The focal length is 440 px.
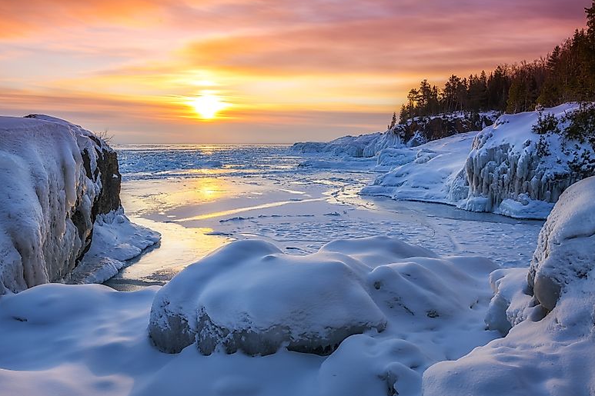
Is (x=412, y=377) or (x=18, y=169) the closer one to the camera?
(x=412, y=377)

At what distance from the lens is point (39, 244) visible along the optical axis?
23.7 feet

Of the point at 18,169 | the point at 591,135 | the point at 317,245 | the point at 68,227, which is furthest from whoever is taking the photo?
the point at 591,135

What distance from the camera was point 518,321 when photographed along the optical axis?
163 inches

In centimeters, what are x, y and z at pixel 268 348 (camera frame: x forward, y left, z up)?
(436, 30, -151)

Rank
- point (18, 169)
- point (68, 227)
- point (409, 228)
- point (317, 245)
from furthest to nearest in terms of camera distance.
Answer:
point (409, 228), point (317, 245), point (68, 227), point (18, 169)

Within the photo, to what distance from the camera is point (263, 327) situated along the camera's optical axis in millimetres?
4342

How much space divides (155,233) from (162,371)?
983cm

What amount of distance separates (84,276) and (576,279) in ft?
30.9

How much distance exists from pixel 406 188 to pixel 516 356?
25615mm

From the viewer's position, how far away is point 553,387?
2.83 metres

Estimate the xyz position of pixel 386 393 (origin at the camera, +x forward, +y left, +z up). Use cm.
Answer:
(362, -74, -162)

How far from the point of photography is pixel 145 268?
34.4 feet

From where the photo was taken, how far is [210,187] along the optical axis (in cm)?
2907

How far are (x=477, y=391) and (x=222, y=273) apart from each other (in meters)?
3.36

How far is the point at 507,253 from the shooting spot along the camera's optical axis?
478 inches

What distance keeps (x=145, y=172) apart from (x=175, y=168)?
697cm

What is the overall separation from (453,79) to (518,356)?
85.0 metres

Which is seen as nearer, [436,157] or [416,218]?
[416,218]

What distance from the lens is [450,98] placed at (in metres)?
80.9

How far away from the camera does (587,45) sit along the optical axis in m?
19.5

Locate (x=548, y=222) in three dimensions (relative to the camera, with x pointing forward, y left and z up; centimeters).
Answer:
(451, -255, -25)
